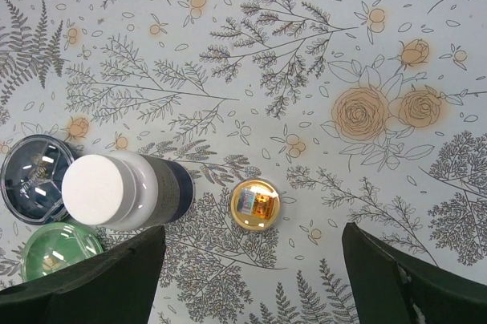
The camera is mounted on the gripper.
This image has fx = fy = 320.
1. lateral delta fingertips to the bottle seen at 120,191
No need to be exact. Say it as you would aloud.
Left seventy-one millimetres.
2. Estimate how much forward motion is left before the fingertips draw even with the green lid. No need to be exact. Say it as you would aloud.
Fifty-one millimetres.
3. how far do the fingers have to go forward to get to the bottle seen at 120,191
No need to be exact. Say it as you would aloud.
Twenty-six millimetres.
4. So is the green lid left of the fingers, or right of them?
Left.
